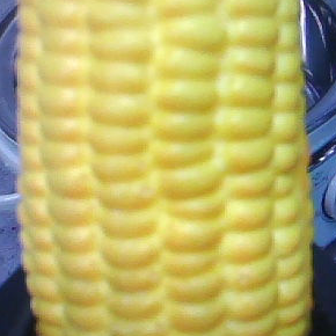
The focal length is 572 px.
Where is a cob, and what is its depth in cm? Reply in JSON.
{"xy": [162, 141], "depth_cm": 7.6}
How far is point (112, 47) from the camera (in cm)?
7.5
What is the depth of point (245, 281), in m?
0.08
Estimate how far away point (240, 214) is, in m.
0.08
